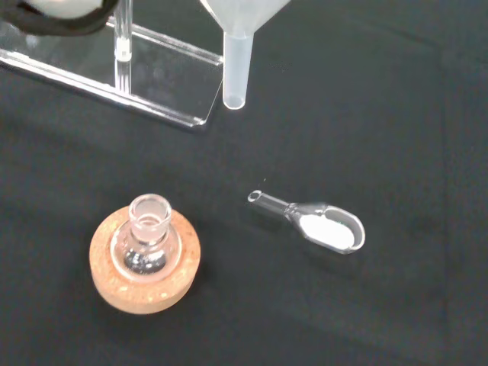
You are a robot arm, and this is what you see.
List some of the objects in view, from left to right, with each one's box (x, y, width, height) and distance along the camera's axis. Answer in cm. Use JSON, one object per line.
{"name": "clear acrylic stand", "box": [0, 0, 223, 129], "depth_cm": 47.1}
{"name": "glass round-bottom flask", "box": [110, 194, 71, 89], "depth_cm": 31.6}
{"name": "glass weighing funnel", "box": [248, 191, 117, 64], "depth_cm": 41.1}
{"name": "white powder", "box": [300, 215, 55, 34], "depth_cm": 40.9}

